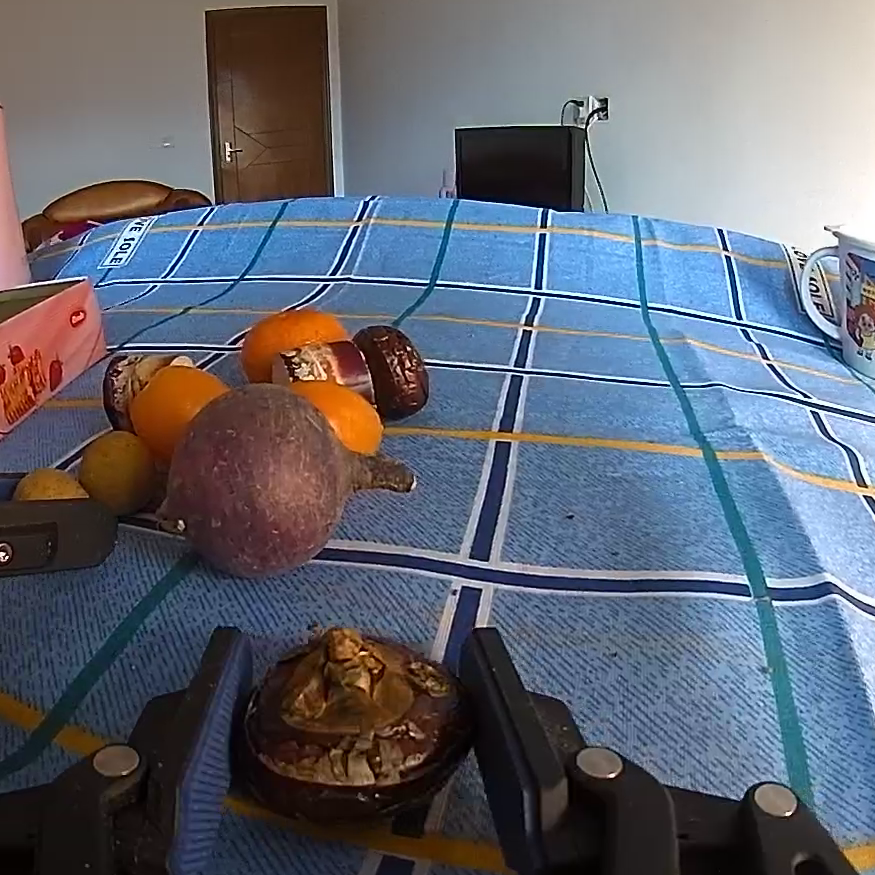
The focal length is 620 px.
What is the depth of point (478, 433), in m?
0.226
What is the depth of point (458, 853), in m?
0.090
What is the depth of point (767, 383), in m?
0.276
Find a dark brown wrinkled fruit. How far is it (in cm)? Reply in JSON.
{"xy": [357, 728], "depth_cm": 9.0}
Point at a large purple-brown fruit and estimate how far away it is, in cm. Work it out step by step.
Pixel: (263, 479)
Edge pixels: (223, 571), (325, 419)
Span in the image = √((325 - 223)² + (571 - 419)²) = 183 px
True span ≈ 4.4 cm
Depth = focal length · true span / span in the image = 620 · 4.4 / 183 = 14.9 cm
